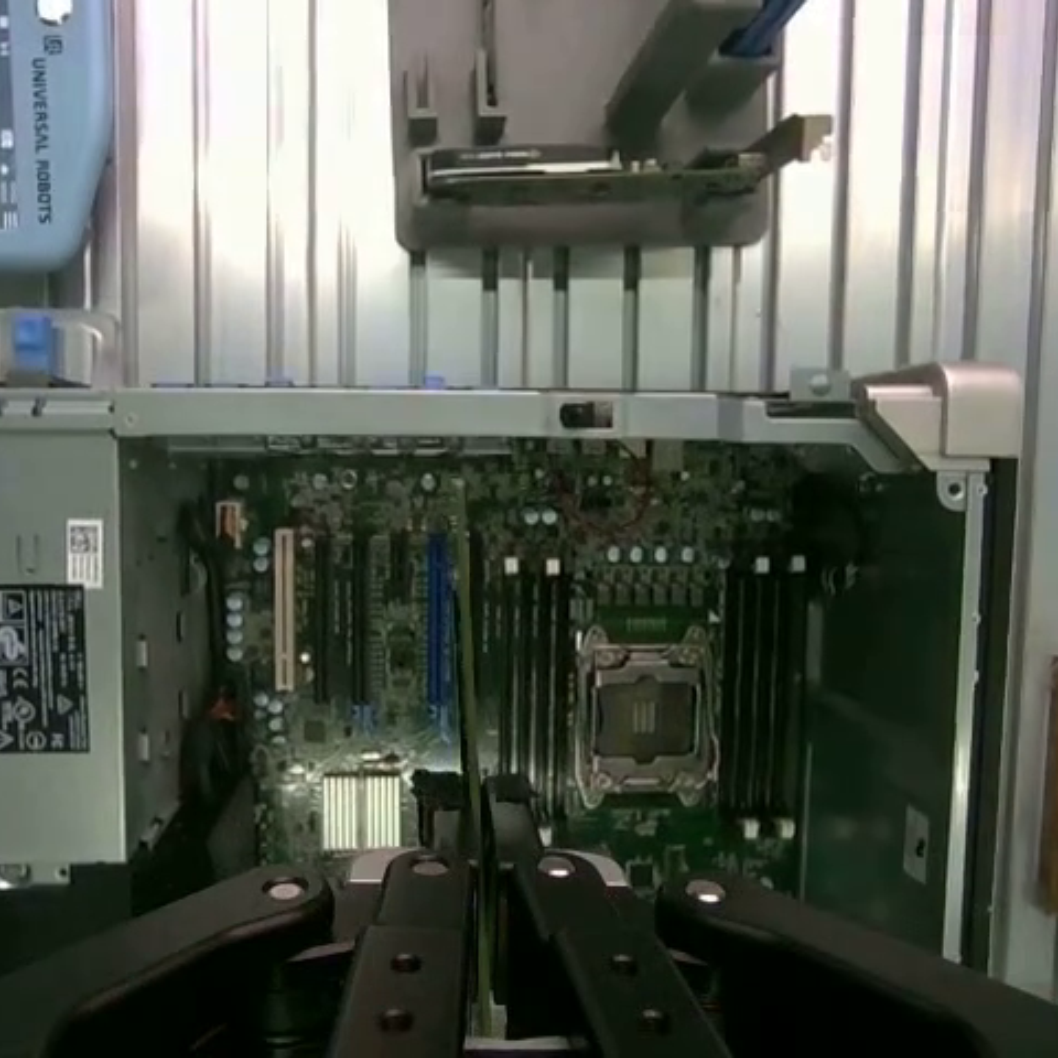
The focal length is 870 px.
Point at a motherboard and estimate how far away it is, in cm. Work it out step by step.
Pixel: (627, 578)
Endpoints: (219, 666), (799, 666)
Size in the image = 799 − 219 = 580 px
True size ≈ 32.0 cm
Distance = focal length × true size ÷ size in the image = 870 × 32.0 ÷ 580 = 48.0 cm
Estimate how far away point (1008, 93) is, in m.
0.488
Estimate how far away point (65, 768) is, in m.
0.324
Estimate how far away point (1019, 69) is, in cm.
48.8
